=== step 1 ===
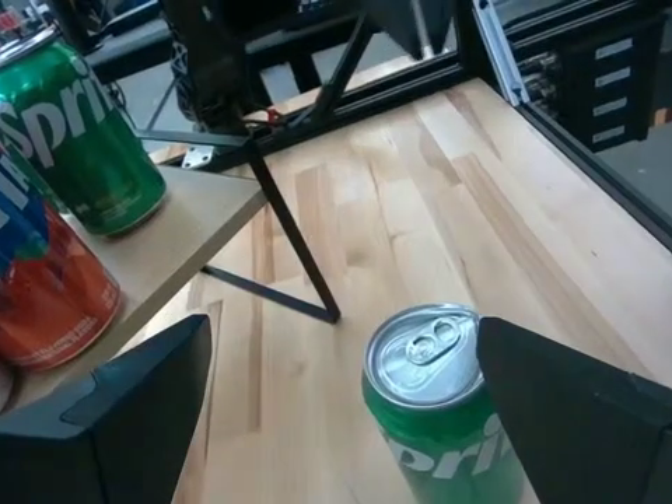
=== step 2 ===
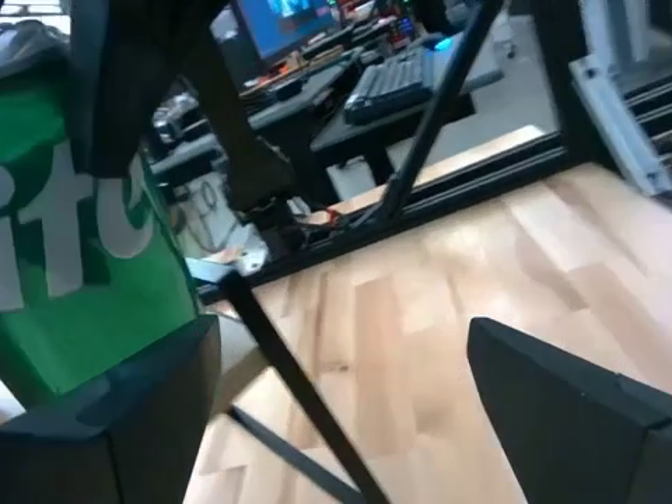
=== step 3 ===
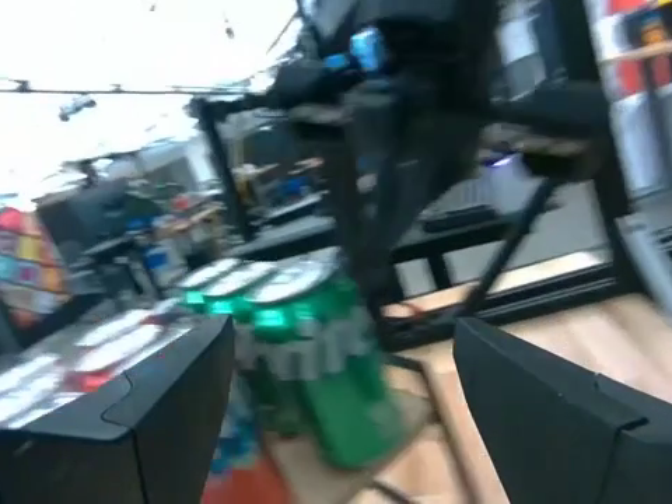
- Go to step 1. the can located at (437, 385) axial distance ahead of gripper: 43 millimeters
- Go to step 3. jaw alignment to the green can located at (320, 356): Left 1 millimeter and down 83 millimeters
